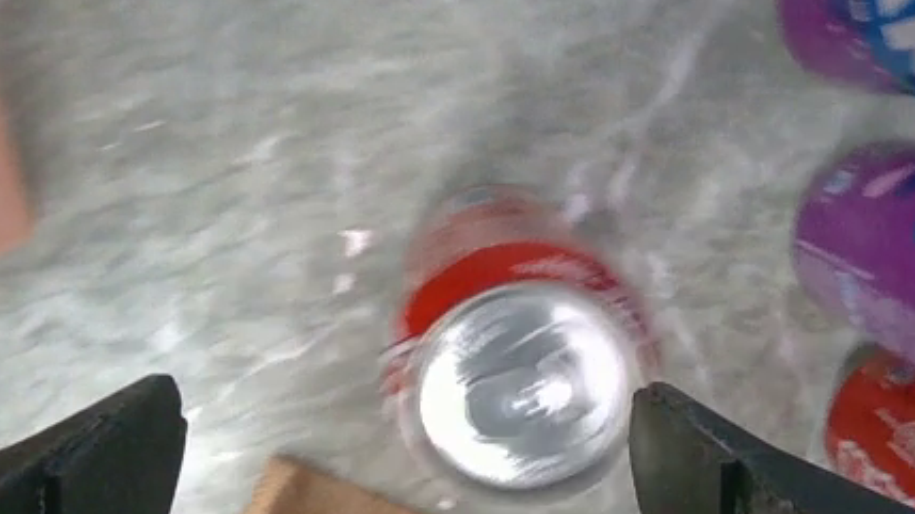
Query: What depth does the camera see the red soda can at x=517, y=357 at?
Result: About 185 millimetres
